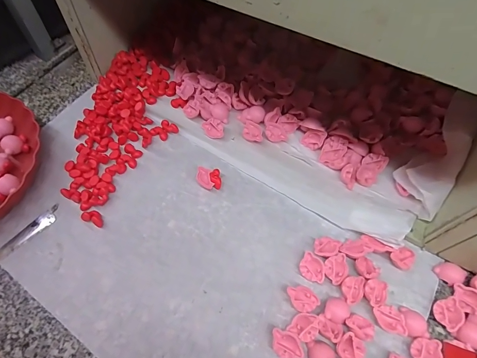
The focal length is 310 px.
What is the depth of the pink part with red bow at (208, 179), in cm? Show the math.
Edges: (196, 178), (221, 178)
True span ≈ 3.7 cm
Span in the image = 221 − 196 = 25 px
Distance from the camera = focal length × true span ÷ span in the image = 310 × 3.7 ÷ 25 = 45.9 cm
